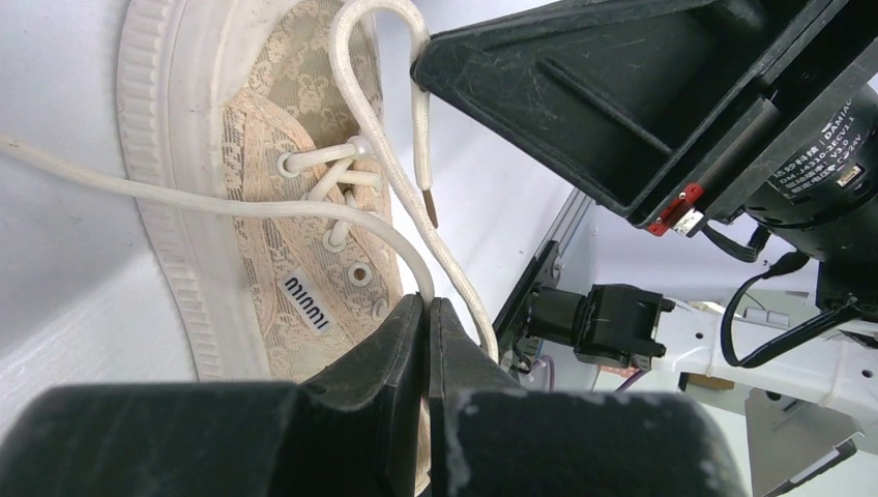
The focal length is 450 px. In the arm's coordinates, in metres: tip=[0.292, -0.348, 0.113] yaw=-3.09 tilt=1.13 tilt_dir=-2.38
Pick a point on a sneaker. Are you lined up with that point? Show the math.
Sneaker: at (285, 282)
Going straight down, the gripper lands at: (339, 281)
Error right in the image ≈ -0.018 m
Error up in the image ≈ 0.003 m
Image right, in the arm's axes = (cos(yaw), sin(yaw)) = (cos(-3.09), sin(-3.09)) = (-0.999, -0.052)
Image up, in the arm's axes = (-sin(yaw), cos(yaw)) = (0.052, -0.999)
Move = error right * image right + error up * image up = -0.018 * (-0.999, -0.052) + 0.003 * (0.052, -0.999) = (0.018, -0.002) m
New position = tip + move = (0.292, -0.348) + (0.018, -0.002) = (0.310, -0.350) m
Length of the move = sqrt(0.018^2 + (-0.002)^2) = 0.018 m
Lined up (within 0.02 m)? 0.018 < 0.02, so yes
